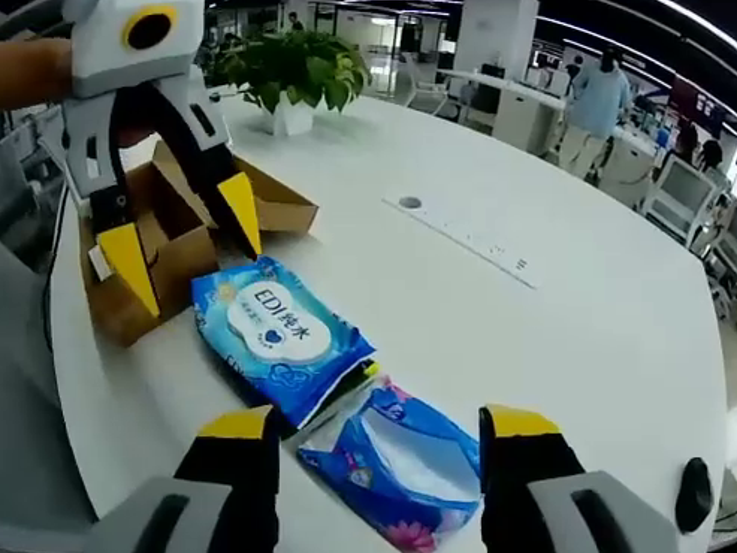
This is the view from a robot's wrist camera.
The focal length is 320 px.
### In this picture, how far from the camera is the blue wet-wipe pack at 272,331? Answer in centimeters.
approx. 26.5 centimeters

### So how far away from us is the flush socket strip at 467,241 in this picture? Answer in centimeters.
approx. 45.7 centimeters

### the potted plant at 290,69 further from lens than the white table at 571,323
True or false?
true

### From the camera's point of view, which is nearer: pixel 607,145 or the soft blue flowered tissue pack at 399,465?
the soft blue flowered tissue pack at 399,465

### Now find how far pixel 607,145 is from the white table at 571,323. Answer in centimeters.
approx. 267.1 centimeters

